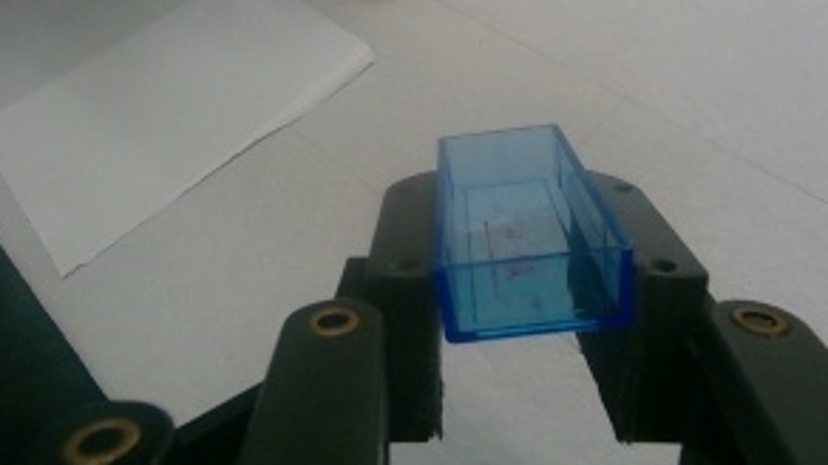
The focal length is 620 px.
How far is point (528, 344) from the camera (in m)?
0.187
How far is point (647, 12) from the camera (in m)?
0.262
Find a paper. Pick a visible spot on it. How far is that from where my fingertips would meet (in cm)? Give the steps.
Where the fingertips would meet: pixel (501, 224), depth ≈ 11.2 cm
Paper: pixel (120, 134), depth ≈ 25.9 cm
Ahead = object depth - fingertip depth = 25.9 - 11.2 = 14.7 cm
Right of the fingertips ≈ -14.9 cm
Down from the fingertips ≈ -2.9 cm
Distance = sqrt(ahead^2 + right^2 + down^2) = sqrt(14.7^2 + (-14.9)^2 + (-2.9)^2) = 21.1 cm
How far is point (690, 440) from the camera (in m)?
0.076
